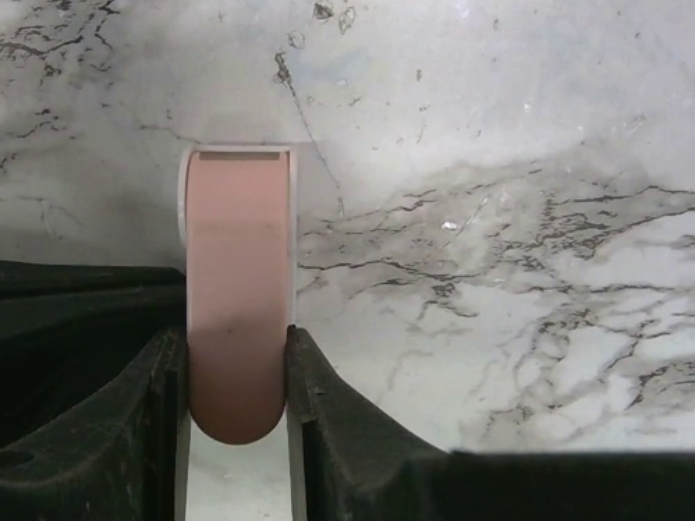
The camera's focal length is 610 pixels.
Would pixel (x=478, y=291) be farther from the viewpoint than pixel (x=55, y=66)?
Yes.
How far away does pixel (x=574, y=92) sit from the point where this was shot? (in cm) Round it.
The depth is 15cm.
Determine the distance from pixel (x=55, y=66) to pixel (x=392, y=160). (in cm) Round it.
Around 9cm, point to point.
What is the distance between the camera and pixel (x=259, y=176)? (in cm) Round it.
Its depth is about 13cm.
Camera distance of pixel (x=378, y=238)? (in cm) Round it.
Estimated at 16cm.
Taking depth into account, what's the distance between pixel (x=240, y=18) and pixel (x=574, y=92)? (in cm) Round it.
Approximately 8cm.
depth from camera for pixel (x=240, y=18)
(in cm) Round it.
I'd estimate 14cm.
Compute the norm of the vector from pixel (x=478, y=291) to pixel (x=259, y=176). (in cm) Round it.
7cm or so.
